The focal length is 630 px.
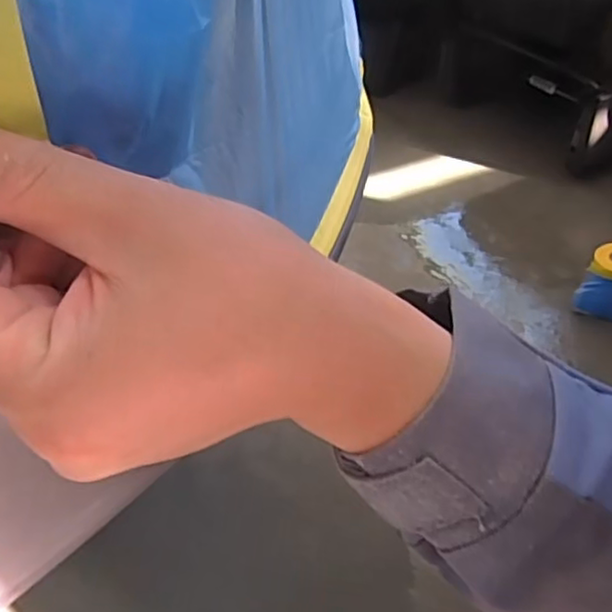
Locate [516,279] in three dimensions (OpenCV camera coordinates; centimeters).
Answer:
(33.3, -4.2, 98.7)

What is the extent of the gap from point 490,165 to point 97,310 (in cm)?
120.1

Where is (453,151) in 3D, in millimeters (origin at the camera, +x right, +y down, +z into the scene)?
(313, -328, 1304)

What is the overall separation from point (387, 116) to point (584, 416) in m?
1.287

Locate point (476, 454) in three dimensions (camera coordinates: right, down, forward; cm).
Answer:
(5.3, 4.5, 19.8)

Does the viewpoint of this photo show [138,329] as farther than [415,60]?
No

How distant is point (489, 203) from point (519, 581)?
1.006 meters

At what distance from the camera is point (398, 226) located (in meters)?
1.153

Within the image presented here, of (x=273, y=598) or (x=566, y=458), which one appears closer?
(x=566, y=458)

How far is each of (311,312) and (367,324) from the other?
2.0cm

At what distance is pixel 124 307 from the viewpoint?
0.149m

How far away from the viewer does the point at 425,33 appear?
4.723 feet

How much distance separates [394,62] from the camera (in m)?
1.469

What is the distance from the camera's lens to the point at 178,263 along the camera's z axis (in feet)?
0.499

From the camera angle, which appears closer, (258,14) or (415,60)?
(258,14)

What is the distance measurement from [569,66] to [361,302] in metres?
1.090

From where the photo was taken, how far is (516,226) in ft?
3.539

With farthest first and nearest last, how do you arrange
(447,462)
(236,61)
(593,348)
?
(593,348) > (236,61) > (447,462)

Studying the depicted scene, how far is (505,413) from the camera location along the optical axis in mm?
203

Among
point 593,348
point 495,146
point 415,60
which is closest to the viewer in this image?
point 593,348

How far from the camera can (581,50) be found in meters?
1.040

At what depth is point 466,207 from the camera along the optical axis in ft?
3.756

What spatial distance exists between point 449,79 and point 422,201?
0.427 m
